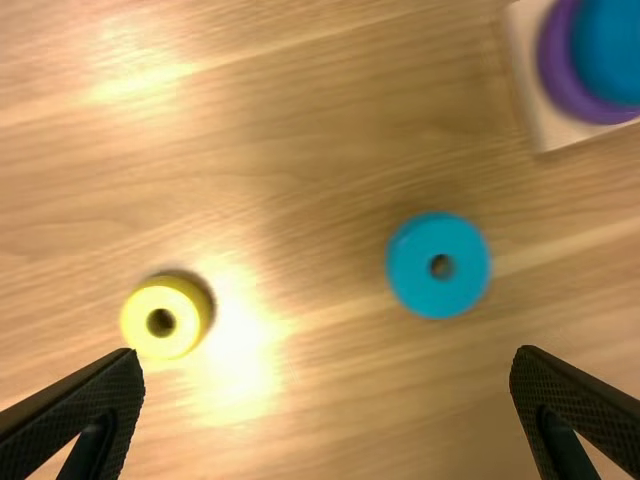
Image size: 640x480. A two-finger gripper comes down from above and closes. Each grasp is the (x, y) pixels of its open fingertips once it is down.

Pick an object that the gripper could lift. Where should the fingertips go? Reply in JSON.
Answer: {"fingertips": [[401, 322], [463, 201]]}

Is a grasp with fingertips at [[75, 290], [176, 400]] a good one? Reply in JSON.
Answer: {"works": false, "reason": "slips"}

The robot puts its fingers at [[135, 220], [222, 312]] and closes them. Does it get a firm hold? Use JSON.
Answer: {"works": false, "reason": "slips"}

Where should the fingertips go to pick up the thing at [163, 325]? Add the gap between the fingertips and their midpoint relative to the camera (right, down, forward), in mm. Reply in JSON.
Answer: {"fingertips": [[131, 270], [212, 354]], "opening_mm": 69, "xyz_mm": [-90, 45, 233]}

